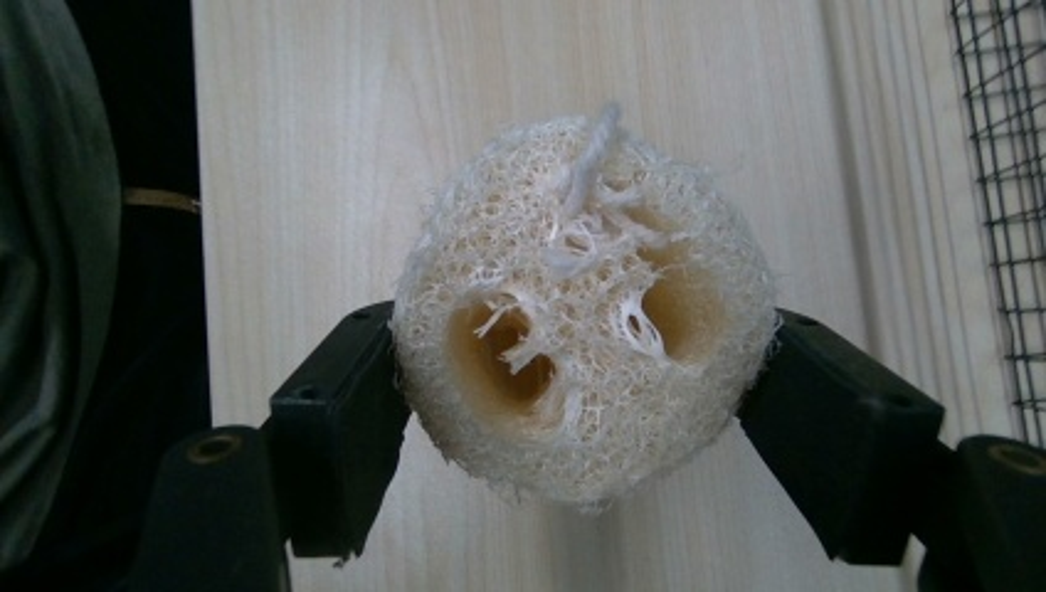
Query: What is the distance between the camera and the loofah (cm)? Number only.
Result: 7.1
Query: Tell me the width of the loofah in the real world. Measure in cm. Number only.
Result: 5.0
